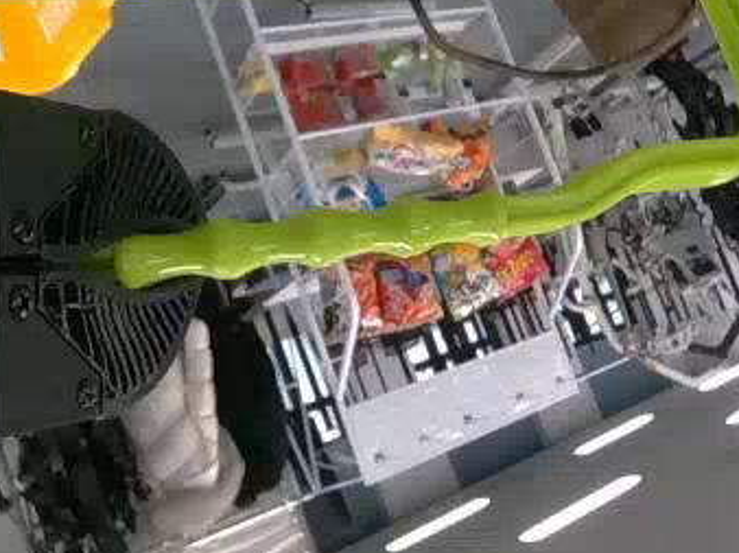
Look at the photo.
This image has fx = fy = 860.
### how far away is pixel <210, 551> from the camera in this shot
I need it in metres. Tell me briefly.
The depth of pixel <210, 551> is 4.15m.

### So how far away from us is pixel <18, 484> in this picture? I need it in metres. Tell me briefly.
The camera is separated from pixel <18, 484> by 3.72m.

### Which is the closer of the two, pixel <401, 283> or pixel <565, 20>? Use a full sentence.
Pixel <401, 283> and pixel <565, 20> differ in depth, and the closer of them is pixel <401, 283>.

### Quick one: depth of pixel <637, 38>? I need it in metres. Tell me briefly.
Judging by eye, pixel <637, 38> is 2.00m from the camera.

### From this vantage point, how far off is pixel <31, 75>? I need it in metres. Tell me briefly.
From the lens, pixel <31, 75> is about 0.82m away.

